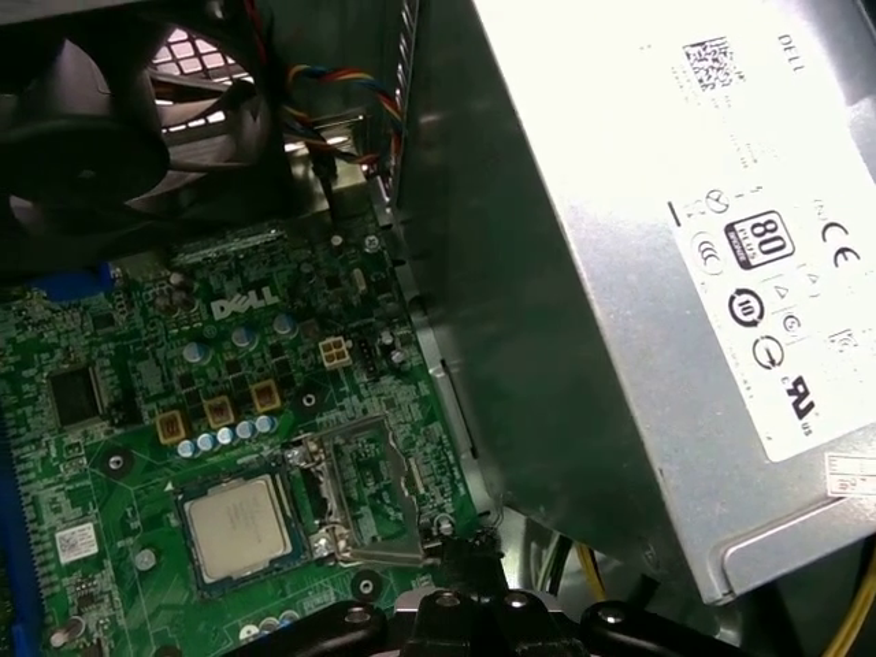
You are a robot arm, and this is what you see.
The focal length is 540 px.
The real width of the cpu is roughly 32 millimetres.
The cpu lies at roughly 200 millimetres from the camera.
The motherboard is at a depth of 206 millimetres.
